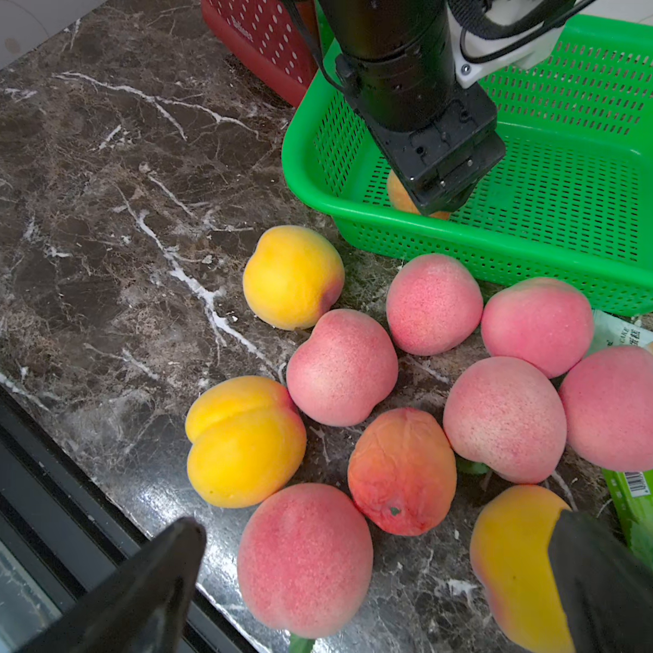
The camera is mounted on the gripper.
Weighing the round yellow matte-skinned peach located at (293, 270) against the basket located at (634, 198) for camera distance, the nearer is the round yellow matte-skinned peach.
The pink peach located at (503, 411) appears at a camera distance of 9 inches.
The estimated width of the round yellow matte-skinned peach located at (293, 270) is 3 inches.
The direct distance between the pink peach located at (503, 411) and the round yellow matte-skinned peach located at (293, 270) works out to 7 inches.
